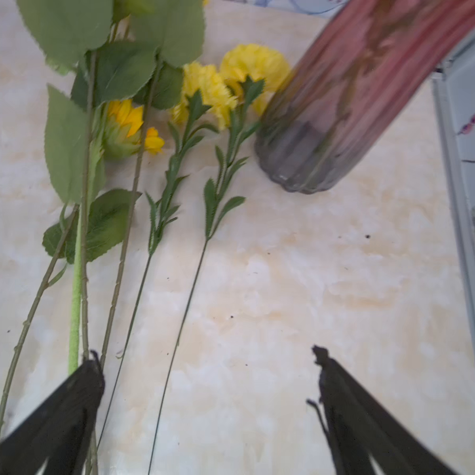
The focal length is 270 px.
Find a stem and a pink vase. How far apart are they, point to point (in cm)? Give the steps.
Stem: at (50, 269), depth ≈ 22.6 cm
Pink vase: at (382, 45), depth ≈ 15.9 cm
Gap across the image ≈ 27.5 cm
Depth gap = 22.6 − 15.9 = 6.7 cm
Distance = √(gap across the image² + depth gap²) = √(27.5² + 6.7²) = 28.3 cm
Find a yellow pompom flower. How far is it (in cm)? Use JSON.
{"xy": [255, 61], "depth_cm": 25.6}
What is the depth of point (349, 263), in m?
0.28
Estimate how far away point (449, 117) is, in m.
0.38
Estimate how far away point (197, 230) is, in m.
0.27
